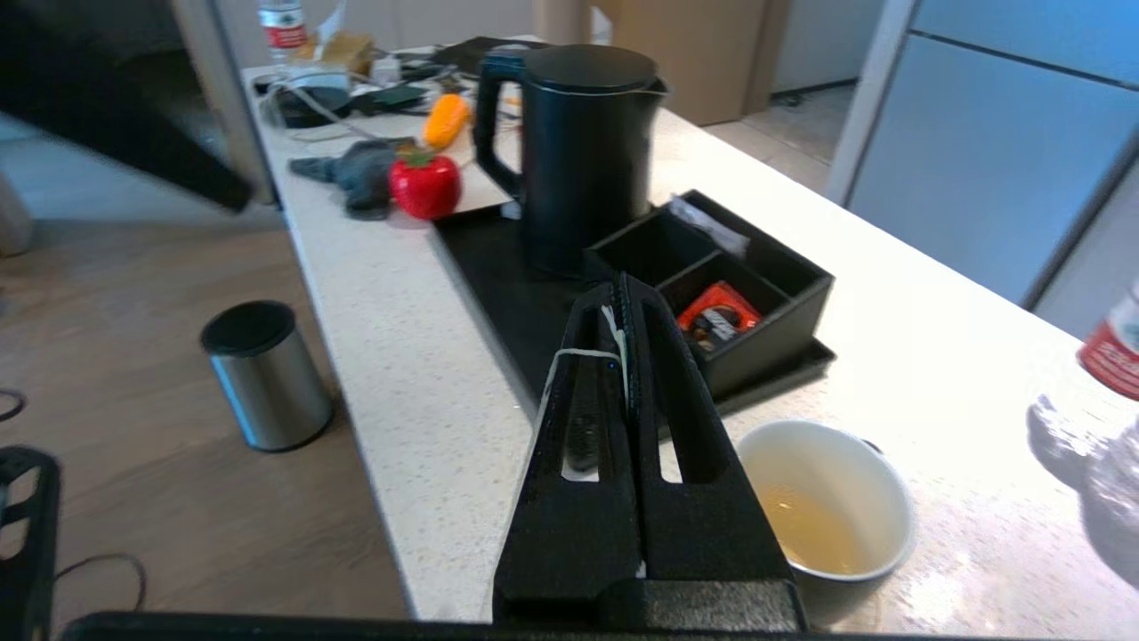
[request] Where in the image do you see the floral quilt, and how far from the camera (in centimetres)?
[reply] This photo doesn't show any floral quilt.
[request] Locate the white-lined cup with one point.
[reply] 830,501
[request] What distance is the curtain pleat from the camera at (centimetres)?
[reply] I can't spot any curtain pleat.
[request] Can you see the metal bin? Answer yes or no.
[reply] yes
